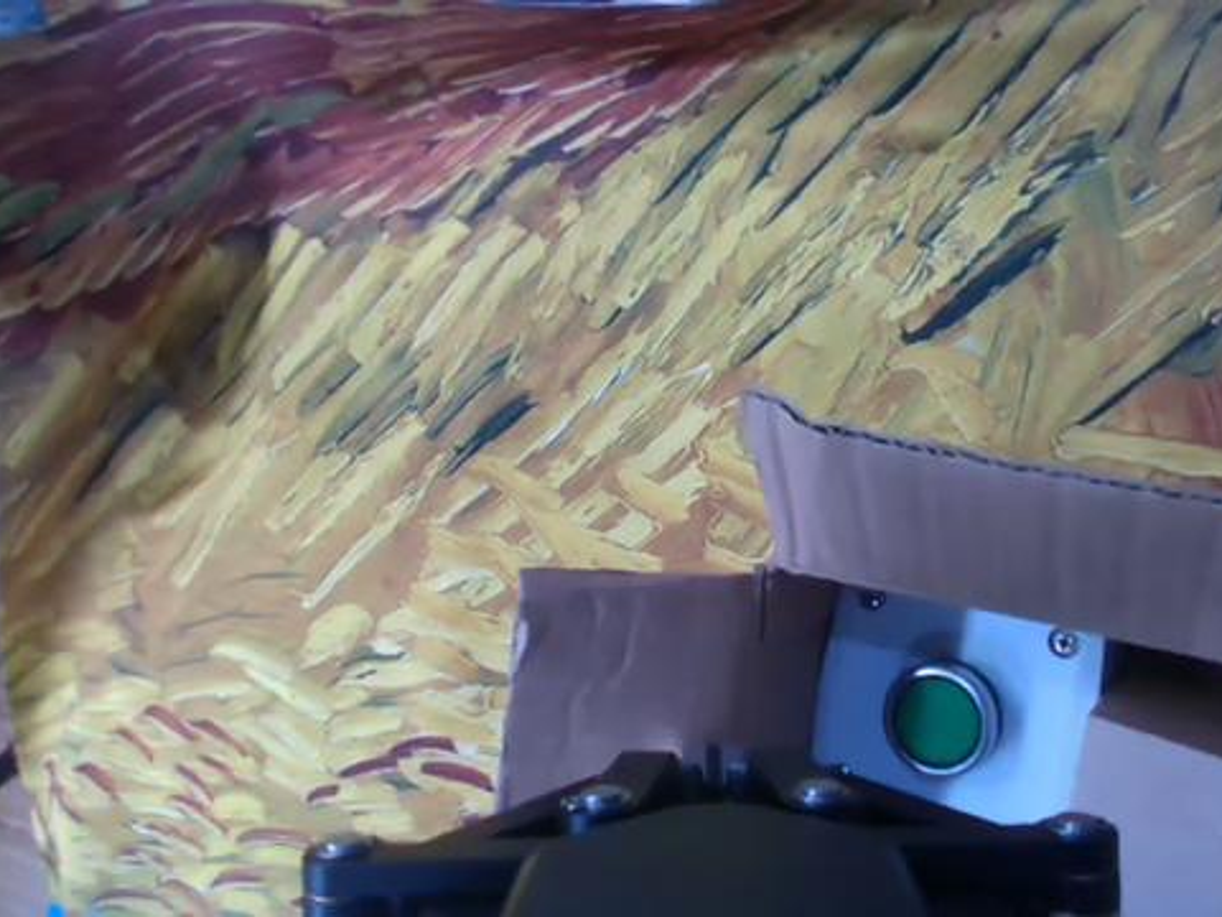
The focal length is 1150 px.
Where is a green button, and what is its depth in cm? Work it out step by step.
Pixel: (935, 714)
Edges: (936, 676), (936, 767)
Span in the image = 767 - 676 = 91 px
Physical span ≈ 2.4 cm
Distance = focal length × physical span / span in the image = 1150 × 2.4 / 91 = 30.3 cm
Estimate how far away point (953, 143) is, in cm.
39.4
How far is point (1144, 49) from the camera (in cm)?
37.2
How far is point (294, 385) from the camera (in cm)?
49.5
